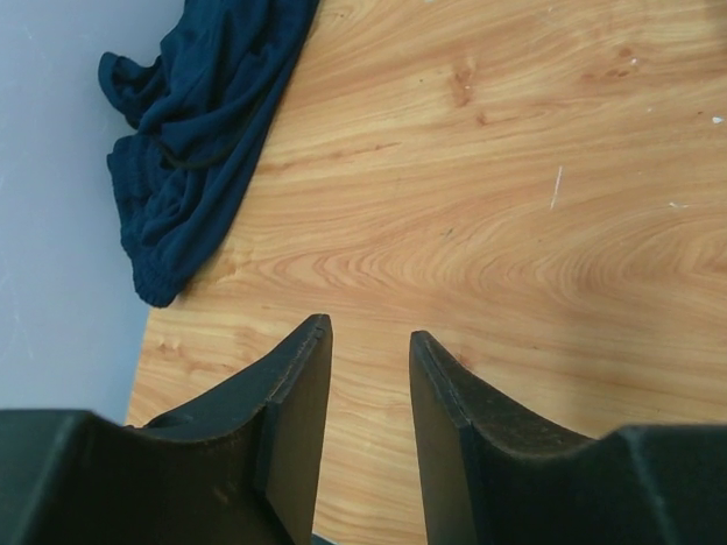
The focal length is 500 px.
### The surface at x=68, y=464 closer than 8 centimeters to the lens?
Yes

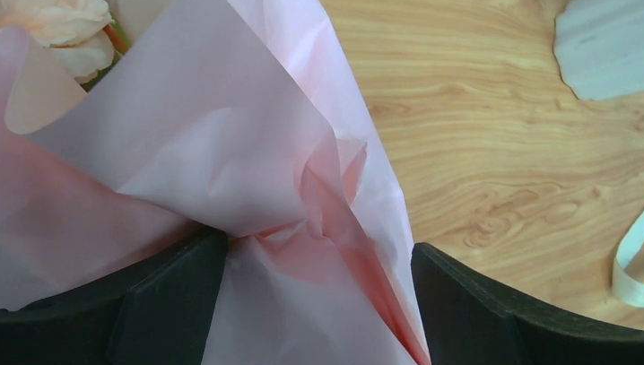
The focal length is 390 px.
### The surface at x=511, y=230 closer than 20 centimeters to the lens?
No

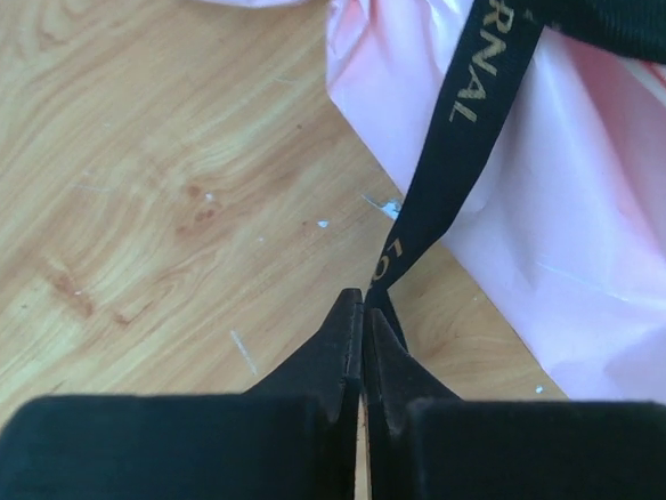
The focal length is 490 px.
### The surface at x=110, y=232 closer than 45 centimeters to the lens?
Yes

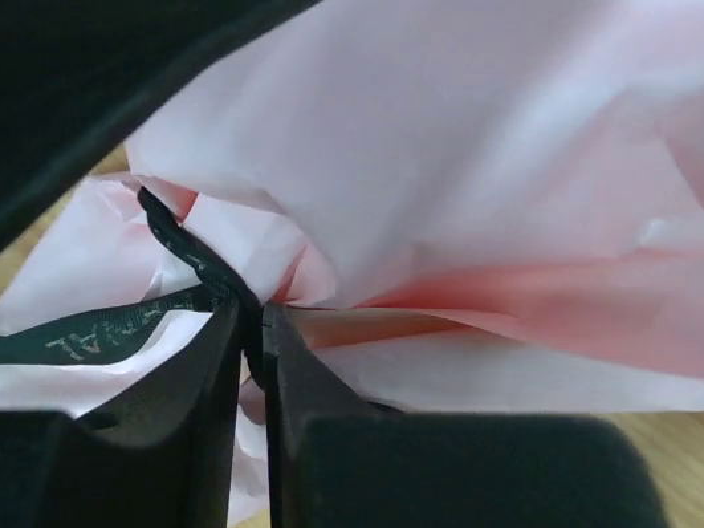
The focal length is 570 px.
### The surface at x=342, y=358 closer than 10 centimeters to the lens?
No

